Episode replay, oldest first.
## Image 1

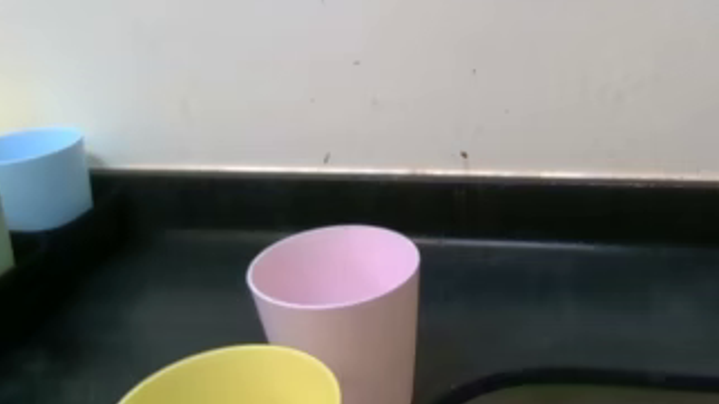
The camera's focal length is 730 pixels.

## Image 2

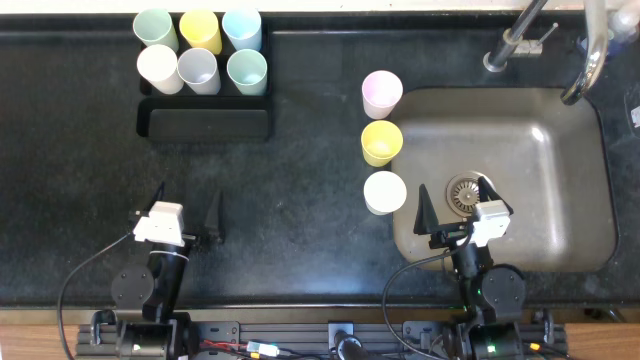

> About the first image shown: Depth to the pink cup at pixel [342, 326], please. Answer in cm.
31.4
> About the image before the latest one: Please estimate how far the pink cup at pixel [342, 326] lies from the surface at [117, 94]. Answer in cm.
34.3
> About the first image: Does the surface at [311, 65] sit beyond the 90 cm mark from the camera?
no
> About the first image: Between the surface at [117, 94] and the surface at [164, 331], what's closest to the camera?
surface at [164, 331]
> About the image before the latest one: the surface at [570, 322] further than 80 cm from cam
no
